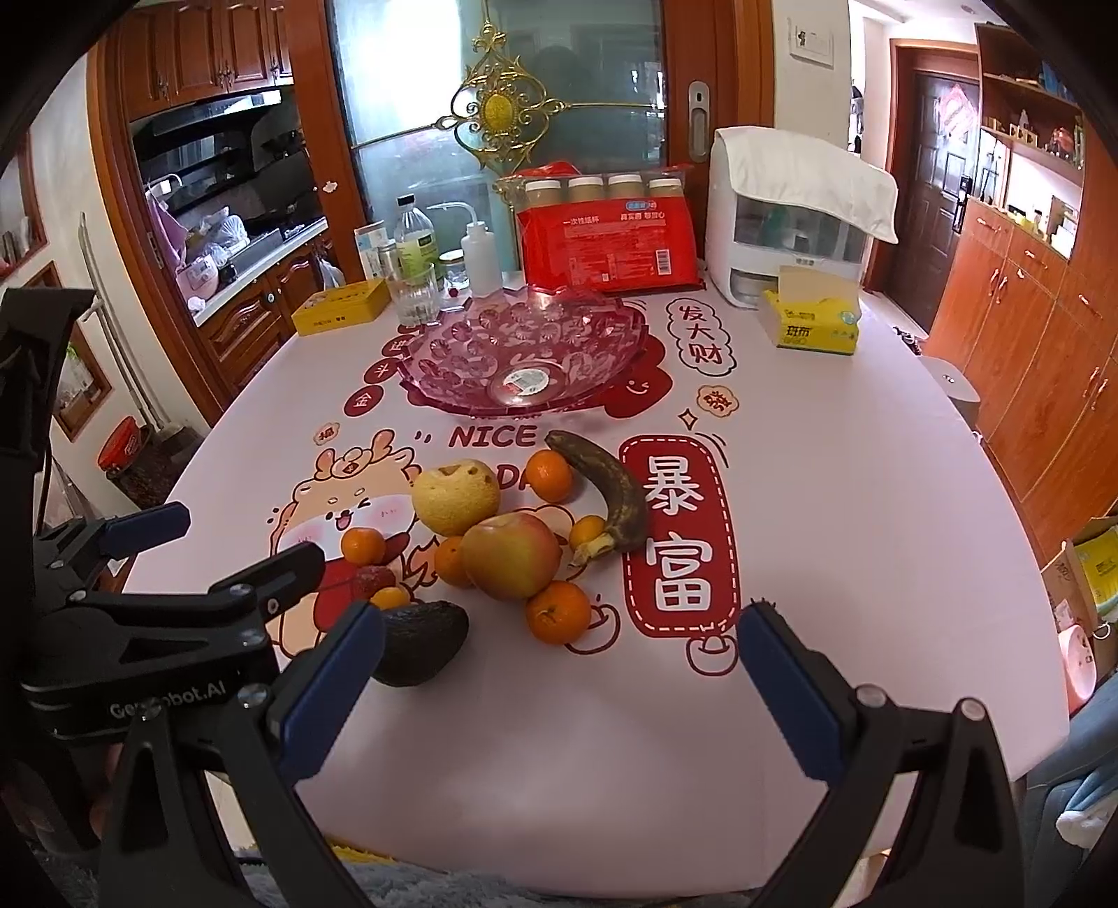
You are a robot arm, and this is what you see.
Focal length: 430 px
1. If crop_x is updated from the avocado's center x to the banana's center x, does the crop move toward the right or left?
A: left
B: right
B
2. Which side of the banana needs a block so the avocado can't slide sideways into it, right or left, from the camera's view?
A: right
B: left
B
